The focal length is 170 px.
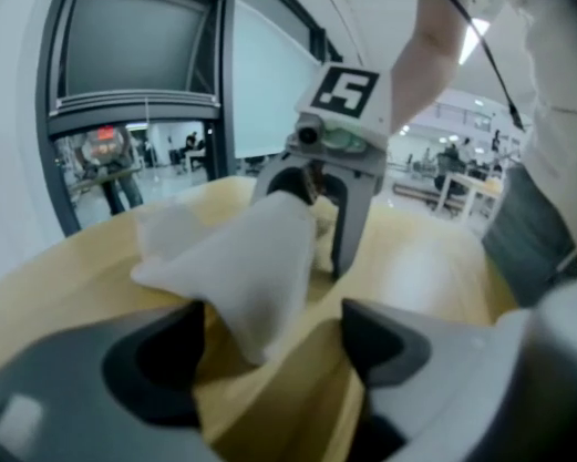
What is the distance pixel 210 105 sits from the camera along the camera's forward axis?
2.473ft

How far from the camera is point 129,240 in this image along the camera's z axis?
0.557 feet

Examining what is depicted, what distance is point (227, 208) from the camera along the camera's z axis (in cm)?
26.4

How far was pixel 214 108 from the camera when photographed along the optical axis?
0.778 meters

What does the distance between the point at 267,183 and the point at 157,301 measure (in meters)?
0.154

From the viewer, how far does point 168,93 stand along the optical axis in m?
0.540

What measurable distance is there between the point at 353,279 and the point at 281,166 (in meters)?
0.136

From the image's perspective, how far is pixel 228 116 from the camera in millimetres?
859

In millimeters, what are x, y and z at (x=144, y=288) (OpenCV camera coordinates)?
(-123, 52, 112)

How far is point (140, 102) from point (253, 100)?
0.869 m

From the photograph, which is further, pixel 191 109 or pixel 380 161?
pixel 191 109

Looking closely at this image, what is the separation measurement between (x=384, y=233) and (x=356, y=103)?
0.554 feet

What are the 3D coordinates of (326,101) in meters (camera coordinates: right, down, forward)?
(0.036, -0.114, 0.124)

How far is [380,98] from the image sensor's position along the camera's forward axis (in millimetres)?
102

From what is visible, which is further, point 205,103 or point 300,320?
point 205,103

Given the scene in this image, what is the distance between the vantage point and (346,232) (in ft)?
0.471

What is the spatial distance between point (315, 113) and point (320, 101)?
0.043 feet

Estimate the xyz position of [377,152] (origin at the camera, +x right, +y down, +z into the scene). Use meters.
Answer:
(0.083, -0.071, 0.137)

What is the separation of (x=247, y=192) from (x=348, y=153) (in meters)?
0.248

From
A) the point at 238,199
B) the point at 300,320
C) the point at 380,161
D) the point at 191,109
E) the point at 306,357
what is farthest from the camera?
the point at 191,109

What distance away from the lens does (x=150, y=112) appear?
0.511 m

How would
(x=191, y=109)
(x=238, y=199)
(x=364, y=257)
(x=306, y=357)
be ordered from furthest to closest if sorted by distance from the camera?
(x=191, y=109)
(x=238, y=199)
(x=364, y=257)
(x=306, y=357)

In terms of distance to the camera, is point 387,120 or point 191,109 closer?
point 387,120
